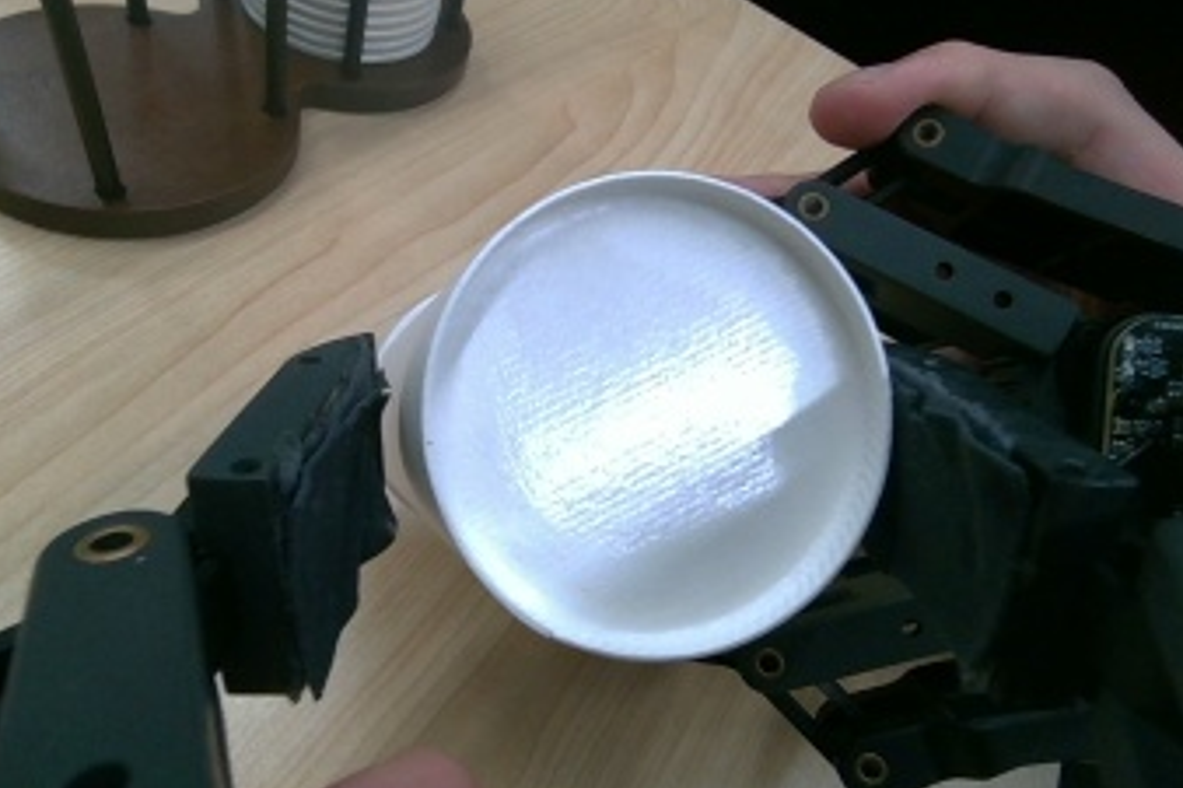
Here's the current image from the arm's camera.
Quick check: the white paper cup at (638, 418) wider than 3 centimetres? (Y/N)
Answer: Y
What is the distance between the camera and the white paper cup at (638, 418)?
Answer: About 9.4 centimetres
